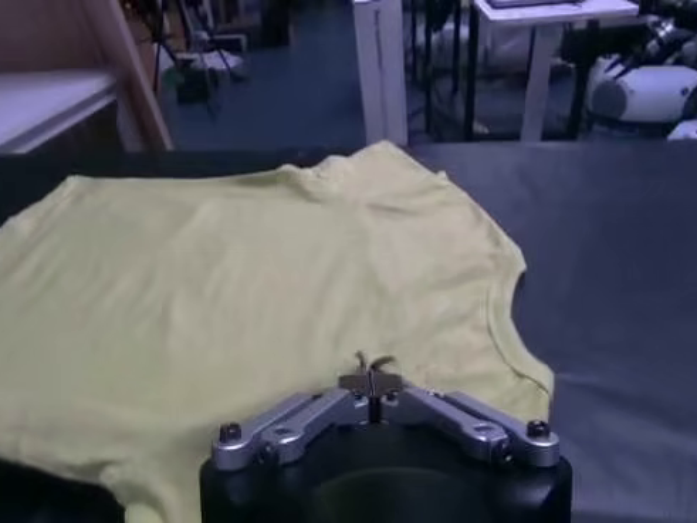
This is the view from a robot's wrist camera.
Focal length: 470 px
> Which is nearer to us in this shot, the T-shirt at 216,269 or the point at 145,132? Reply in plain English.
Weighing the T-shirt at 216,269 against the point at 145,132 for camera distance, the nearer is the T-shirt at 216,269.
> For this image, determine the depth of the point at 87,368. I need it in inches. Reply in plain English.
The camera sees the point at 87,368 at a depth of 14.1in.
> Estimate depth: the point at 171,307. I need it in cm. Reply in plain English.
The distance from the camera to the point at 171,307 is 40.8cm.
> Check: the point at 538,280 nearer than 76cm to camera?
yes
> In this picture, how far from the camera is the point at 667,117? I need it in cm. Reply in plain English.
The point at 667,117 has a depth from the camera of 248.5cm.
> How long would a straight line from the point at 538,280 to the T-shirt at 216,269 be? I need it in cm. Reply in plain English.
distance from the point at 538,280 to the T-shirt at 216,269 is roughly 29.2cm
